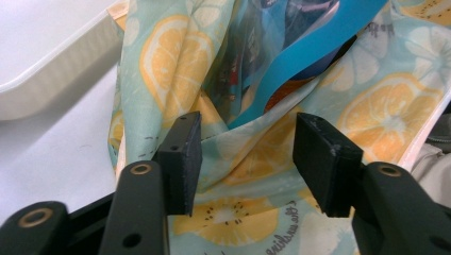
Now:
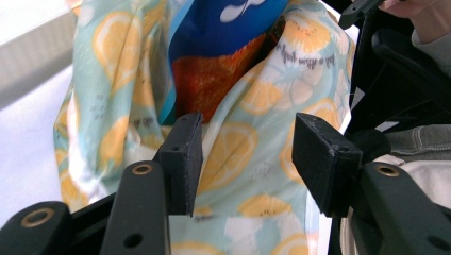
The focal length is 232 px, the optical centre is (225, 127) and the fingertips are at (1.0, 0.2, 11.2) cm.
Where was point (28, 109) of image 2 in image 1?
[78, 123]
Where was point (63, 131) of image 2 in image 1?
[117, 145]
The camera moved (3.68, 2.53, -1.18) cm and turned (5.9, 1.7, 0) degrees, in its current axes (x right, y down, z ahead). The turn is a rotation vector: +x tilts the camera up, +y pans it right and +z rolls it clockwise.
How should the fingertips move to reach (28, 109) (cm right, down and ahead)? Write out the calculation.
Match in image 1: (78, 123)
Lens distortion: small
Without the rotation = (78, 123) rotated by (-5.9, -1.7, 0) degrees = (68, 147)
Shift in x = 68 - 28 = 40 px
Pixels from centre = 68 - 225 = -157 px
Depth = (focal length * move right - pixels from centre * move ahead) / shift = (232 * 3.68 - (-157) * (-1.18)) / 40 = (853.76 - 185.26) / 40 = 668.5 / 40 = 16.7 cm
Right of the camera: about -14.4 cm
Down from the camera: about -1.3 cm
Offset = (right, down, depth) - fingertips = (-14.4, -1.3, 16.7) - (1.0, 0.2, 11.2) = (-15.4, -1.5, 5.5) cm
Between the fingers? no
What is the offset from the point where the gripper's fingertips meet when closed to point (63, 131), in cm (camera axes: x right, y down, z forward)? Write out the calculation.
Match in image 1: (117, 145)
Lens distortion: small
Without the rotation = (117, 145) rotated by (-5.9, -1.7, 0) degrees = (107, 170)
Shift in x = 107 - 63 = 44 px
Pixels from centre = 107 - 225 = -118 px
Depth = (focal length * move right - pixels from centre * move ahead) / shift = (232 * 3.68 - (-118) * (-1.18)) / 44 = (853.76 - 139.24) / 44 = 714.52 / 44 = 16.2 cm
Right of the camera: about -11.5 cm
Down from the camera: about 0.2 cm
Offset = (right, down, depth) - fingertips = (-11.5, 0.2, 16.2) - (1.0, 0.2, 11.2) = (-12.5, 0.0, 5.0) cm
Between the fingers? no
